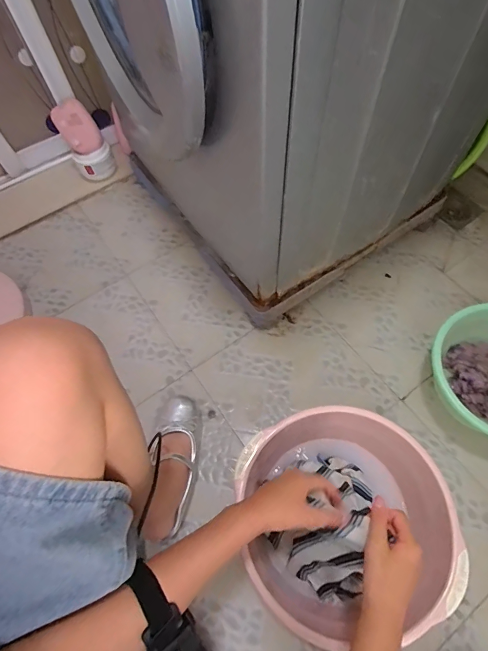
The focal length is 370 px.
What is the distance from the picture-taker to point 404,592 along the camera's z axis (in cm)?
37.9

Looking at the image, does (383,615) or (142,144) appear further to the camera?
(142,144)

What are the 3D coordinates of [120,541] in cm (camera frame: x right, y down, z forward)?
(-10.7, 18.6, 32.0)

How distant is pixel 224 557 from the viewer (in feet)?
1.262

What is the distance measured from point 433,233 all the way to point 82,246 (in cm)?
87.6

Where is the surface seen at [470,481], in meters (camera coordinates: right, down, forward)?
(0.411, 0.283, 0.654)

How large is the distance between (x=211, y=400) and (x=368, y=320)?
1.266 ft

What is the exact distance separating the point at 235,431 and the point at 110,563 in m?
0.420

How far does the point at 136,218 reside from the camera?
0.970 meters

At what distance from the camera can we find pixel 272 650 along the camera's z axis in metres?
0.564

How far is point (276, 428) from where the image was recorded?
0.591 m

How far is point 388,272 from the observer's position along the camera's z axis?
0.866 meters

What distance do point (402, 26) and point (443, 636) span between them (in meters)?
0.817

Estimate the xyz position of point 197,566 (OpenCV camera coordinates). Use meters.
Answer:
(-0.046, 0.239, 0.365)

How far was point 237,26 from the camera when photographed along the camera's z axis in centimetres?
37.3

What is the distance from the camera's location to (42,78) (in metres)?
0.941

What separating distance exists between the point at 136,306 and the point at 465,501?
761 millimetres

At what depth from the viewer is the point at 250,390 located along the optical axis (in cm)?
75.2

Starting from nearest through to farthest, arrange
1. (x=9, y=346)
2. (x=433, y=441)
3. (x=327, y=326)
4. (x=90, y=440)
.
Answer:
(x=9, y=346), (x=90, y=440), (x=433, y=441), (x=327, y=326)

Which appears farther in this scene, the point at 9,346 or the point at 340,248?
the point at 340,248

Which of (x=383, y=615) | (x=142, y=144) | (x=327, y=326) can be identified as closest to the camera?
(x=383, y=615)

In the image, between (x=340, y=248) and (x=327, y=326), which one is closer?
(x=340, y=248)

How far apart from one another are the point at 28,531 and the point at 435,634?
0.631 meters
